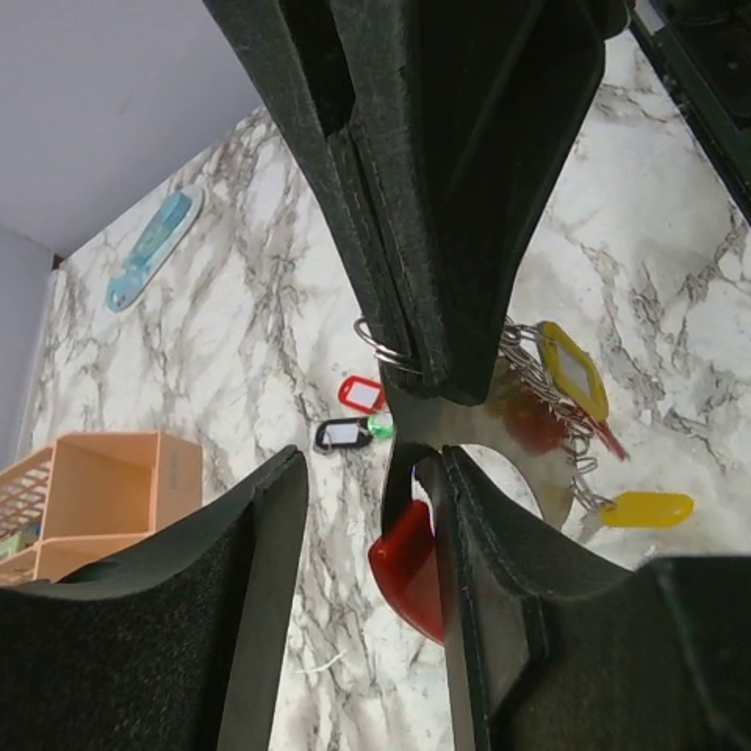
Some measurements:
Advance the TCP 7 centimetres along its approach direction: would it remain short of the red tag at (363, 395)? yes
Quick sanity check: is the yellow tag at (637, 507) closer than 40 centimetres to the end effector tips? yes
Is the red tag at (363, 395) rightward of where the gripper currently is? no
